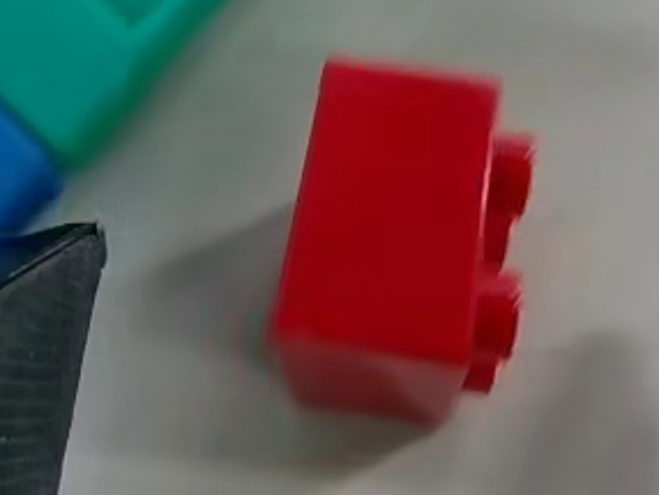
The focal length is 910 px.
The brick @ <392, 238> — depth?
about 93mm
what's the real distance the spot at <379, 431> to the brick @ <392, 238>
about 31mm
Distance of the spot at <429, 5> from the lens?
about 129mm
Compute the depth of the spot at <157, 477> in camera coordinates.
about 112mm
